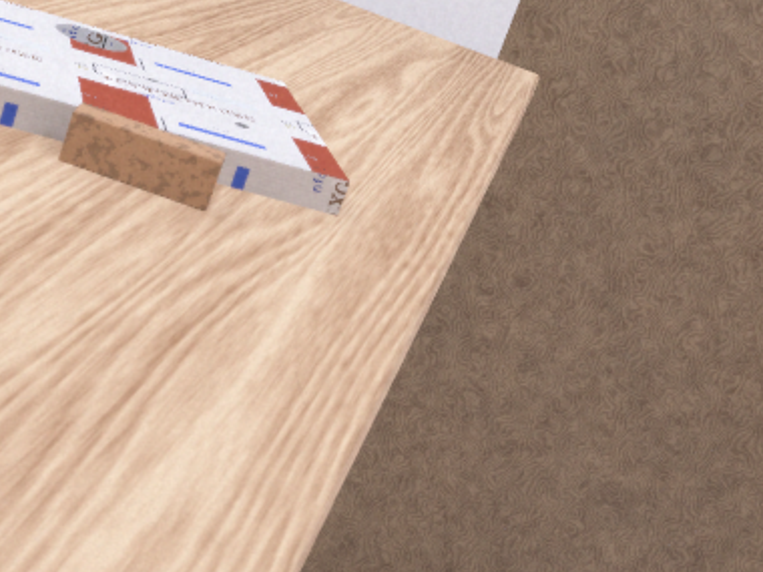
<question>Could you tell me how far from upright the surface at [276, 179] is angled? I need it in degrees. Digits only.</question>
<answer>0</answer>
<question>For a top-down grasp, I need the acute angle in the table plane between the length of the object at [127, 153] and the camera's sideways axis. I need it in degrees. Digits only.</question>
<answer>1</answer>
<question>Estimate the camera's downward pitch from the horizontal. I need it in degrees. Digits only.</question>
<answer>17</answer>
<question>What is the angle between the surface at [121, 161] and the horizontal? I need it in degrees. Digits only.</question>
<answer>90</answer>
